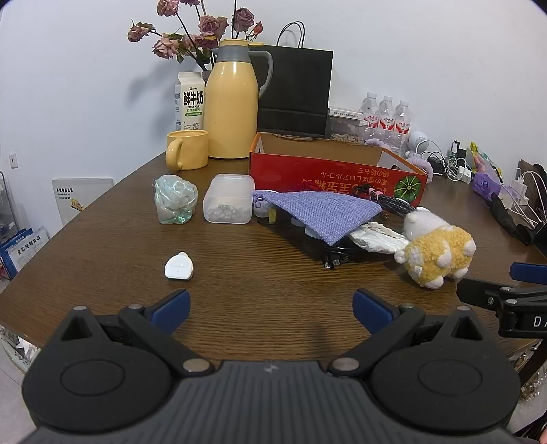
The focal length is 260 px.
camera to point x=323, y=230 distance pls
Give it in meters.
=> 0.253 m
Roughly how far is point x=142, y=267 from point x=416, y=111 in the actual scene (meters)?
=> 0.969 m
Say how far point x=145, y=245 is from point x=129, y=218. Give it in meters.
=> 0.084 m
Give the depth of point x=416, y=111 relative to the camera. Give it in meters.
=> 0.760 m
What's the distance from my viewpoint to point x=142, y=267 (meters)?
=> 0.245 m
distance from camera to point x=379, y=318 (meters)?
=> 0.105 m
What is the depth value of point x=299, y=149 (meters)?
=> 0.612 m
